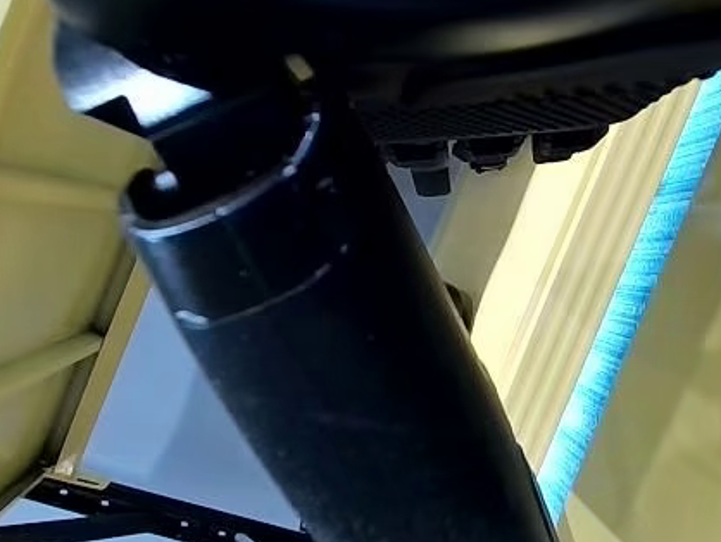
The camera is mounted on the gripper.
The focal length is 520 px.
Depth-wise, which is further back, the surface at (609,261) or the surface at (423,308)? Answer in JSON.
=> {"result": "surface at (609,261)"}
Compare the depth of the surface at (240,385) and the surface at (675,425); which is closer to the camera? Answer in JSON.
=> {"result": "surface at (240,385)"}
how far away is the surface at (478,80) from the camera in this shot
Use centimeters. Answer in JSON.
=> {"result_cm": 6.0}
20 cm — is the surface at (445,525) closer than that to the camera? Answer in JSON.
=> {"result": true}
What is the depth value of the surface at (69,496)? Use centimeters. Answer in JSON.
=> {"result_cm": 83.1}
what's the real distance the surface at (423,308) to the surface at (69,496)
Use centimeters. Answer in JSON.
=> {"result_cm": 93.9}
